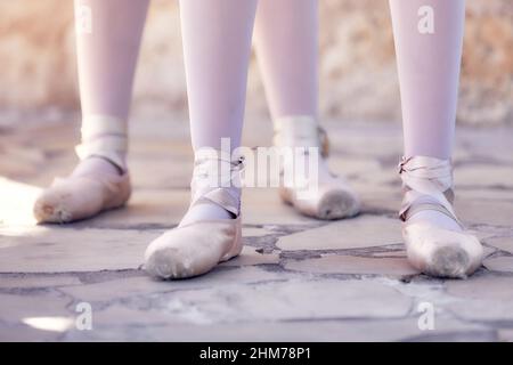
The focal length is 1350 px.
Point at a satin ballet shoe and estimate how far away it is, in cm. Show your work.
Position in the image: (202, 233)
Endpoints: (172, 278), (238, 159)
Size in the image = √((238 - 172)² + (278 - 159)²) = 136 px
Real size ≈ 17.5 cm
Depth = focal length × real size / size in the image = 1350 × 17.5 / 136 = 173.7 cm
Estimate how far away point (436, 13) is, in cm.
181.1
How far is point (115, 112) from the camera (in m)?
2.215
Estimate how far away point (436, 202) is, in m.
1.834
